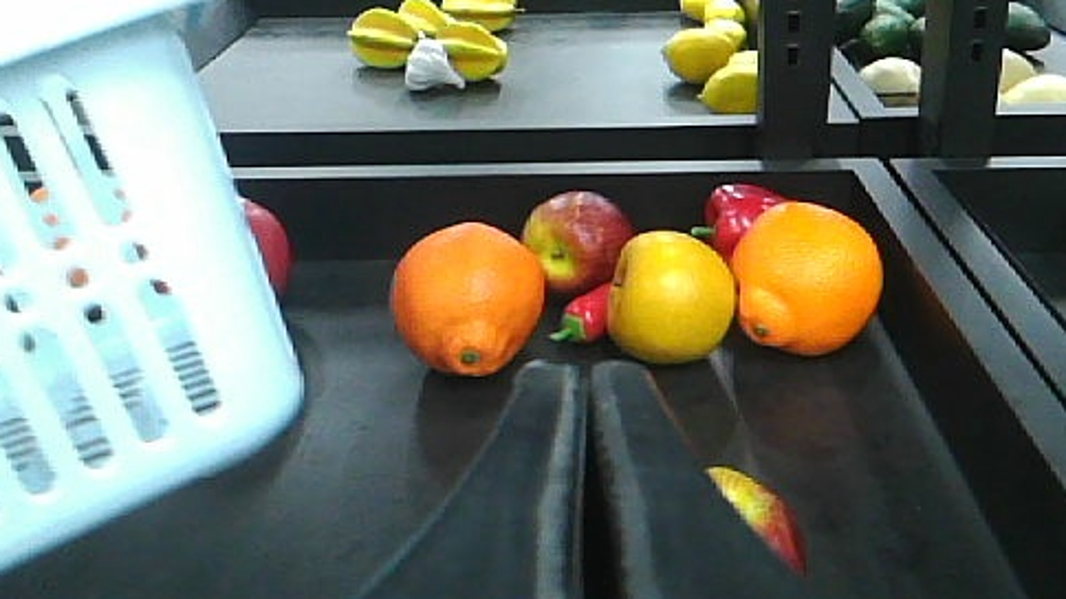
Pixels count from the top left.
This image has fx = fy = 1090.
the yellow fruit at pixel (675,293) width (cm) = 7.8
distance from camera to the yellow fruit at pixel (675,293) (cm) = 65.9
